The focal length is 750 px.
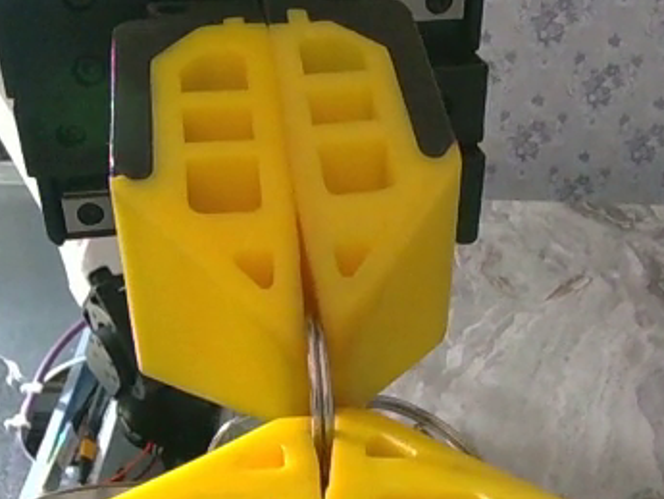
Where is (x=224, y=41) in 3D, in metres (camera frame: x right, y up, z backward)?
(-0.017, 0.034, -0.118)

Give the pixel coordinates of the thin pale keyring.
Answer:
(318,372)

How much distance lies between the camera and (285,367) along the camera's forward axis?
0.093 meters

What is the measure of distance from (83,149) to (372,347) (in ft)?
0.280

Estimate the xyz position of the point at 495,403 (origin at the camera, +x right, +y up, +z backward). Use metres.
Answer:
(0.117, -0.109, -0.555)

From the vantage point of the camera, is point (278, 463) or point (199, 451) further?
point (199, 451)

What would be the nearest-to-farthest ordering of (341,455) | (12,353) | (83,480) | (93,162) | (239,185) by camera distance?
(341,455) → (239,185) → (93,162) → (83,480) → (12,353)

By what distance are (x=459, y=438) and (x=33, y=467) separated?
28.4cm

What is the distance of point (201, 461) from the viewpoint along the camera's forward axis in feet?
0.269

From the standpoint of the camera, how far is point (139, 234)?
9.9 cm

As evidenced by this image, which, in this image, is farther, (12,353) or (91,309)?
(12,353)

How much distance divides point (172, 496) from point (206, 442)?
0.459 meters

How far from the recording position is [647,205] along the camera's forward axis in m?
0.721

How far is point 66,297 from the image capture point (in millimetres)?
620

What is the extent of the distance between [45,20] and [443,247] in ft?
0.281

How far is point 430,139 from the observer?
109 mm

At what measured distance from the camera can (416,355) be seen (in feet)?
0.365

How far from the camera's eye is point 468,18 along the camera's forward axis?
0.162 metres
